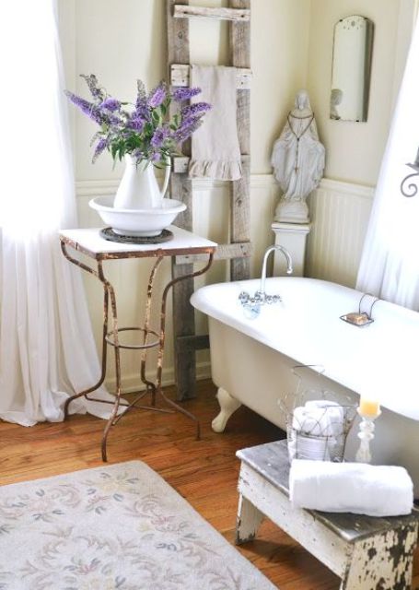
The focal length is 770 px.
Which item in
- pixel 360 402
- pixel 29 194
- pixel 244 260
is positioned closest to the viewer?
pixel 360 402

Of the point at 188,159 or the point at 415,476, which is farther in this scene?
the point at 188,159

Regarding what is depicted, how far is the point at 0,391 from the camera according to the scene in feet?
11.4

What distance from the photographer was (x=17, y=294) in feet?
11.1

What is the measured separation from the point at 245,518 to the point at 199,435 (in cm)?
84

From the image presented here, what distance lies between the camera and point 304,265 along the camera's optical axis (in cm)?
414

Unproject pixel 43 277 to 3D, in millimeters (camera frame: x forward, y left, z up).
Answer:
(3414, 734, 80)

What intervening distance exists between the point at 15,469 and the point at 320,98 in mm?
2354

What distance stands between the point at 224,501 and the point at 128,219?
3.79ft

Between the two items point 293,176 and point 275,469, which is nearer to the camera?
point 275,469

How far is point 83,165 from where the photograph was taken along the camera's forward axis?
11.6ft

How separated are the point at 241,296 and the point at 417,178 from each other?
0.94m

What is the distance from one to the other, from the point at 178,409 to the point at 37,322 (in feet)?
2.45

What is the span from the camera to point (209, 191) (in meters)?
3.88

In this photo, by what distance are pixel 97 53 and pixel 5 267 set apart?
41.0 inches

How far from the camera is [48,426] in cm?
345

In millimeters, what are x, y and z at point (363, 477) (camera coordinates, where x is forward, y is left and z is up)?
(2170, -433, -512)

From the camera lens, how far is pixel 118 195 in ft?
10.4

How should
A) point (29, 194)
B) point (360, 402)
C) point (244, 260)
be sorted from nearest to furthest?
1. point (360, 402)
2. point (29, 194)
3. point (244, 260)

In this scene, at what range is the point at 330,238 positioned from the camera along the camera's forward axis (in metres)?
3.96

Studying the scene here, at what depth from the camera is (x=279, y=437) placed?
345 centimetres

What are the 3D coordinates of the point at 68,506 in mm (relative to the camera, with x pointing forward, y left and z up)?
(2773, 507, -761)

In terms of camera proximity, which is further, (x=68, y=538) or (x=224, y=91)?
(x=224, y=91)
